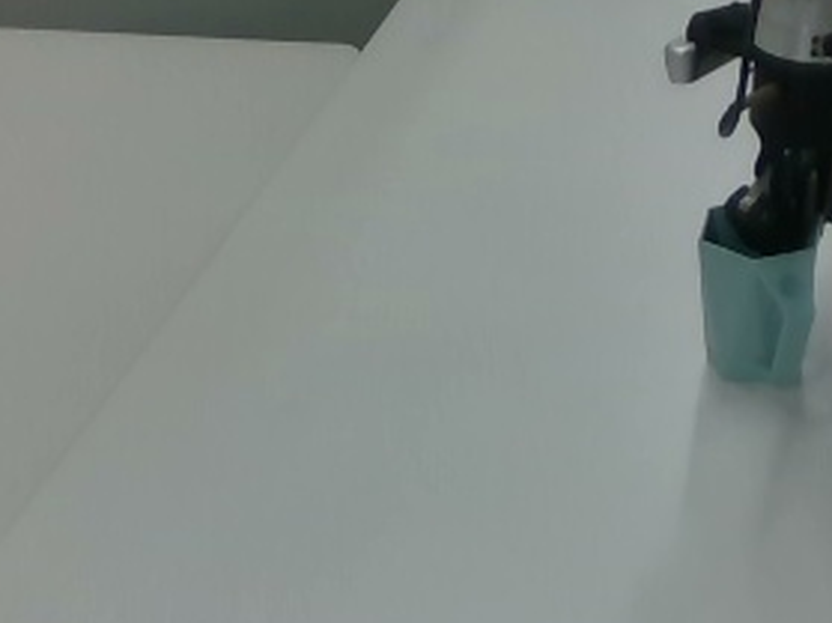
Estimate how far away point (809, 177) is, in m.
1.183
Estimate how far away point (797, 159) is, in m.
1.176
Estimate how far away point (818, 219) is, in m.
1.227
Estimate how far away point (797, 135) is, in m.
1.156
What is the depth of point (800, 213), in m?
1.202
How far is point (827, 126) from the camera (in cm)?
114.8
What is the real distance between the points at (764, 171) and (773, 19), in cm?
10.4
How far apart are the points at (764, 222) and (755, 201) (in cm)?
1.8
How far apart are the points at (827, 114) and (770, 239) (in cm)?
9.5
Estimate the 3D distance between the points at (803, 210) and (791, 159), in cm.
4.3
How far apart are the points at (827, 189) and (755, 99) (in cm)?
8.6
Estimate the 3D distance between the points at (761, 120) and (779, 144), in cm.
2.0
